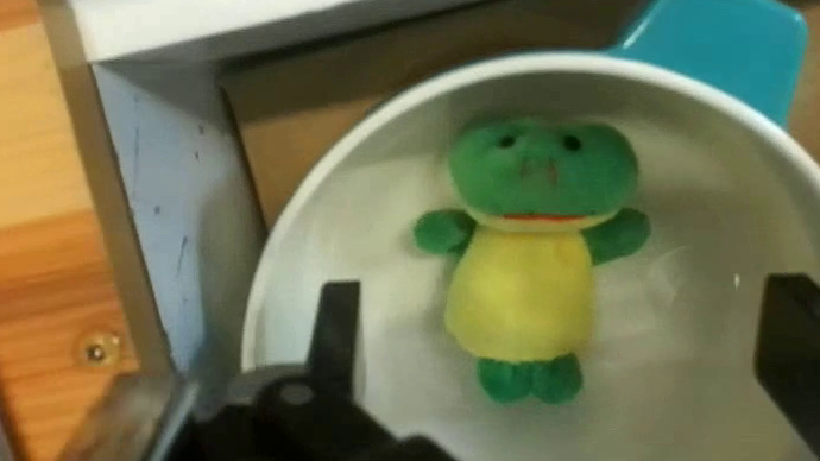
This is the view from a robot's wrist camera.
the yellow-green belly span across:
33 mm
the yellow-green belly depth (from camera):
195 mm
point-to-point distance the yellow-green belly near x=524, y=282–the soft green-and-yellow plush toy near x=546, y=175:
27 mm
